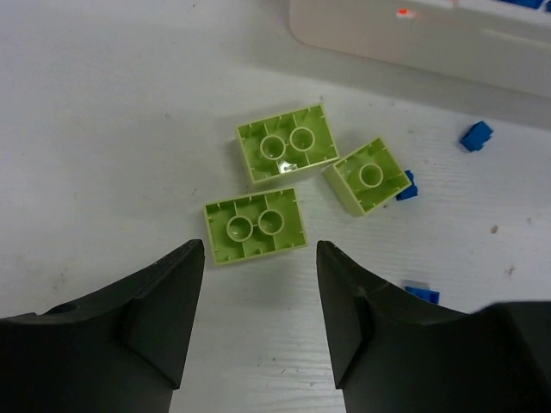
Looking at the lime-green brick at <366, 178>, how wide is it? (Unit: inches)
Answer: 1.4 inches
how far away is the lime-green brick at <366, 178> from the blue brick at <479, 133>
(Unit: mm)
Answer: 80 millimeters
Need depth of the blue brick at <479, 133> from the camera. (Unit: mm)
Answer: 200 millimeters
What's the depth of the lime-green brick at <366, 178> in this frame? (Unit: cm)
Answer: 18.3 centimeters
